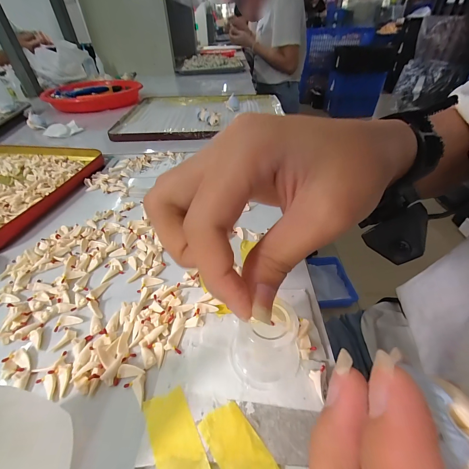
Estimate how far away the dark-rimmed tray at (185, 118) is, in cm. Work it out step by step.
Opposite edges: (119, 118), (284, 114)
Actual span ≈ 32.6 cm
Span in pixels = √((284 - 119)² + (118 - 114)²) = 165 px
Focal length ≈ 240 px
Distance from the camera = focal length · actual span / span in pixels = 240 · 32.6 / 165 = 47.4 cm
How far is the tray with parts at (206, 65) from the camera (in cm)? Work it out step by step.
Opposite edges: (176, 68), (245, 64)
Actual span ≈ 26.8 cm
Span in pixels = √((245 - 176)² + (68 - 64)²) = 69 px
Distance from the camera = focal length · actual span / span in pixels = 240 · 26.8 / 69 = 93.2 cm
